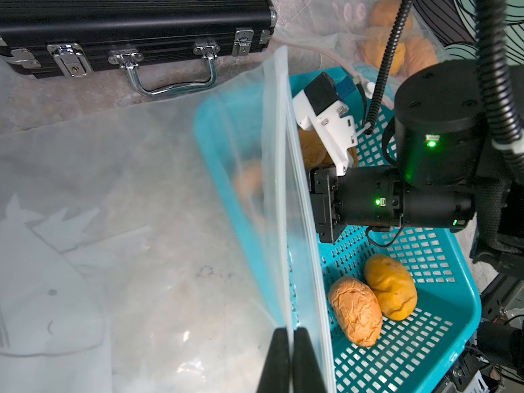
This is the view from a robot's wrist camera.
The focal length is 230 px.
Which side is the potato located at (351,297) on compared to the black case located at (160,27) in the image, right or left?
right
Horizontally, relative to the teal basket located at (394,372), is the black case located at (160,27) left or right in the picture?
left
I need the image direction: is the teal basket located at (394,372) up or down from the black case located at (160,27) in this shot?
down
In terms of width, is the potato smaller than 11 cm?
yep
